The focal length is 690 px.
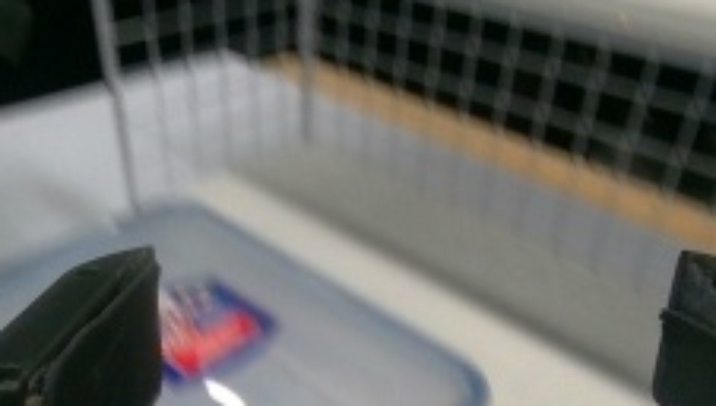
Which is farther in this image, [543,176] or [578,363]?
[543,176]

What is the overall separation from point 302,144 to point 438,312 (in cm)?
21.0

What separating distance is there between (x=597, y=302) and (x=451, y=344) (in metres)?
0.090

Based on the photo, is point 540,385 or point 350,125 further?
point 350,125

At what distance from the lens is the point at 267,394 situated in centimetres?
22.6

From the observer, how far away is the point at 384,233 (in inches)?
16.48

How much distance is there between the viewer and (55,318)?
7.5cm

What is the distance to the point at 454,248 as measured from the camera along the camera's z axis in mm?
408

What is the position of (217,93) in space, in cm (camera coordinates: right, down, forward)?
(-12.5, -9.6, 61.9)

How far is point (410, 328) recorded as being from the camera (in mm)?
261

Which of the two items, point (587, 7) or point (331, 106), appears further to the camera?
point (331, 106)

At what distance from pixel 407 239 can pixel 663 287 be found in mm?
147

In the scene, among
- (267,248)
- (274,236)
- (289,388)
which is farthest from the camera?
(274,236)

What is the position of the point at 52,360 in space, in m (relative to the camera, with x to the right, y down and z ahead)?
(-0.031, 0.016, 0.067)

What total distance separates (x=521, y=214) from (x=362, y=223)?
105 millimetres

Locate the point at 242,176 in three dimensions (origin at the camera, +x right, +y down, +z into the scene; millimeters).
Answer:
(-79, -18, 473)

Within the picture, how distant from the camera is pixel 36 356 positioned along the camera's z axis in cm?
6.7

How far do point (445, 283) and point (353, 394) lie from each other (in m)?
0.157

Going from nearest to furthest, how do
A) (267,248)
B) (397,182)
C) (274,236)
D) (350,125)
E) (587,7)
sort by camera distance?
(587,7)
(267,248)
(274,236)
(397,182)
(350,125)

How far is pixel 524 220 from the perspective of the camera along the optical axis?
44.4 cm

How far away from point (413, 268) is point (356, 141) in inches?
6.57

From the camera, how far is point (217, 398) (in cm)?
22.4

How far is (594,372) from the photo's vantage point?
0.320 m
